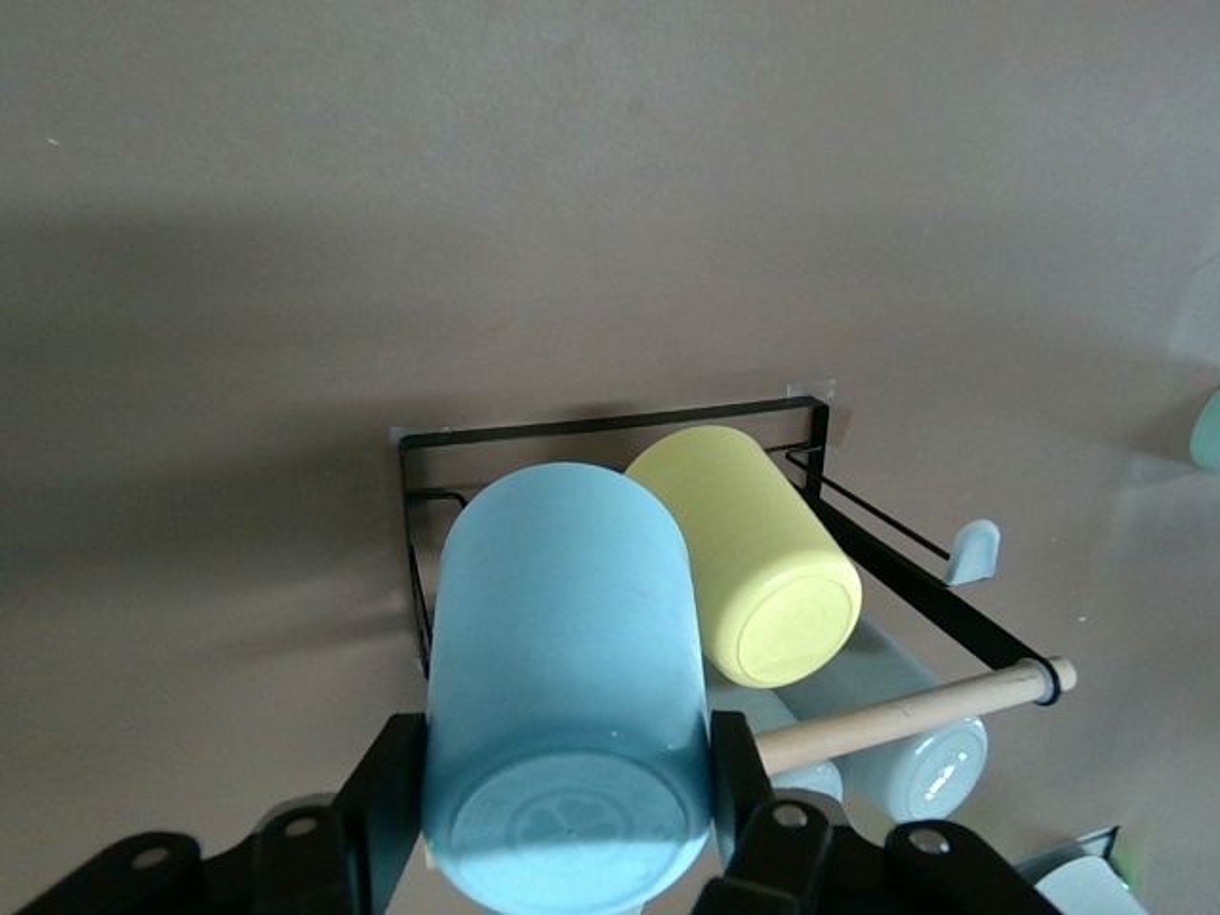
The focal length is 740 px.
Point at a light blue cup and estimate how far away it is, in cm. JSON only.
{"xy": [565, 772], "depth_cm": 12.6}
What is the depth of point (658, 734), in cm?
13.2
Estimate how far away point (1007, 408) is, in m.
0.48
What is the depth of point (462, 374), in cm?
34.5
